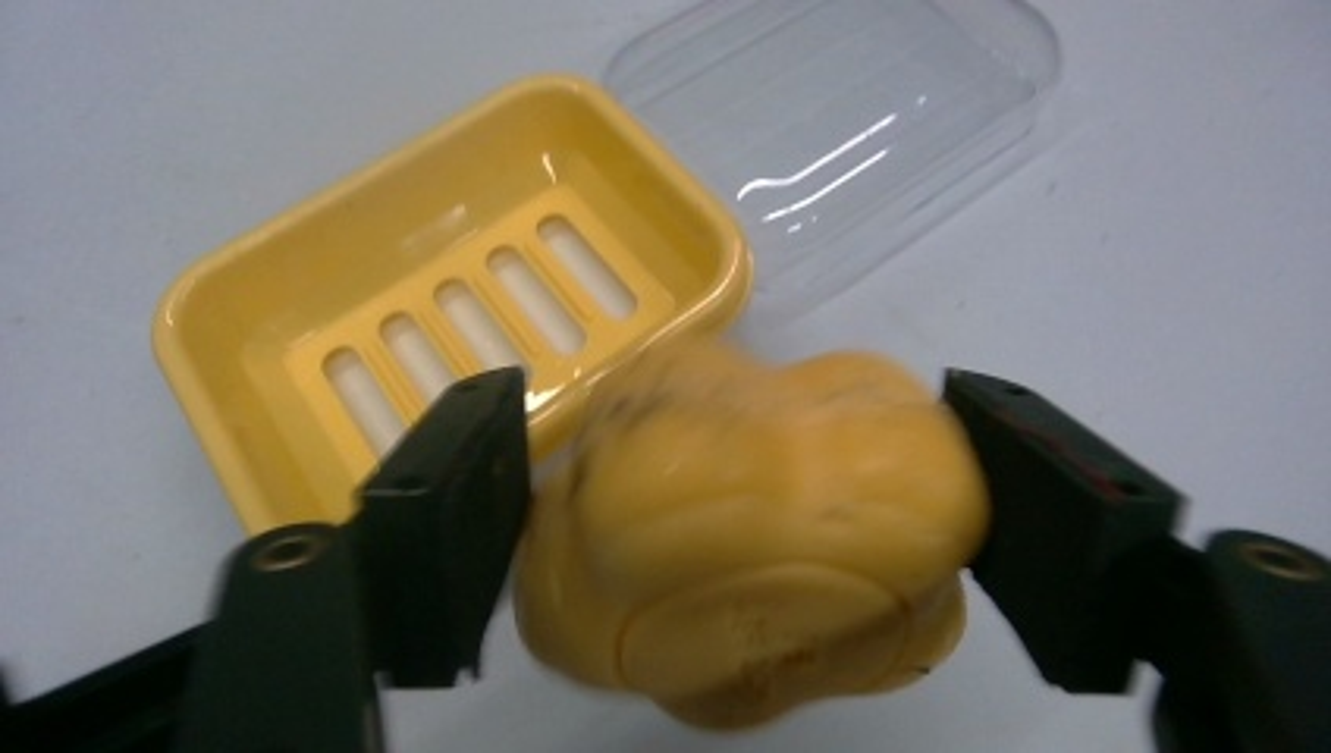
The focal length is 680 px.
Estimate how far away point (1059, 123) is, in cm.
22.1
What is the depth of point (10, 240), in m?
0.213
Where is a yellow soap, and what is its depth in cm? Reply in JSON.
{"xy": [754, 544], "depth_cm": 7.2}
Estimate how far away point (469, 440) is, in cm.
7.6
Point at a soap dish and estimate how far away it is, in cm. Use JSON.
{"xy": [287, 315], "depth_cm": 18.1}
